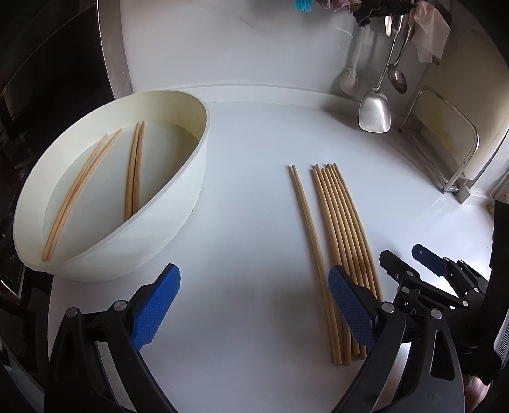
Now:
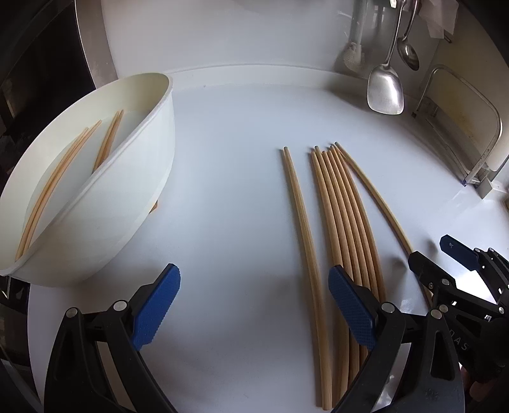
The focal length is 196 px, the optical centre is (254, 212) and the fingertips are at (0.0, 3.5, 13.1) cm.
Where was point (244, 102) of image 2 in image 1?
[253, 121]
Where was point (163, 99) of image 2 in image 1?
[204, 135]
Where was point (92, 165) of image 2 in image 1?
[123, 173]
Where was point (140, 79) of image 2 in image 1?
[162, 94]
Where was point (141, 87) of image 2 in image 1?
[163, 102]
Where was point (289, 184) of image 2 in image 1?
[297, 195]
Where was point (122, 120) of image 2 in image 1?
[145, 131]
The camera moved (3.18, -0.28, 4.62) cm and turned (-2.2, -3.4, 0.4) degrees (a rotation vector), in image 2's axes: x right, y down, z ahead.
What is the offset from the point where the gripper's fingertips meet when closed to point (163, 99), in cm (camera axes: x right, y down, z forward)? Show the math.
Same point in image 1: (204, 135)
Lens distortion: too large to triangulate
Estimated depth ≈ 11.2 cm
Right of the camera ≈ -6.5 cm
Down from the camera ≈ -8.2 cm
From the fingertips = (right, down, depth) − fingertips = (-6.5, -8.2, 11.2) − (0.0, 3.5, 13.1) = (-6.5, -11.7, -1.9) cm
If I closed now, would that point be between the fingertips? no
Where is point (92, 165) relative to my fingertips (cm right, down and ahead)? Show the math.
Same point in image 1: (123, 173)
Lens distortion: too large to triangulate
Estimated depth ≈ 16.0 cm
Right of the camera ≈ -18.4 cm
Down from the camera ≈ -5.4 cm
From the fingertips = (right, down, depth) − fingertips = (-18.4, -5.4, 16.0) − (0.0, 3.5, 13.1) = (-18.4, -8.9, 2.9) cm
If I closed now, would that point be between the fingertips? no
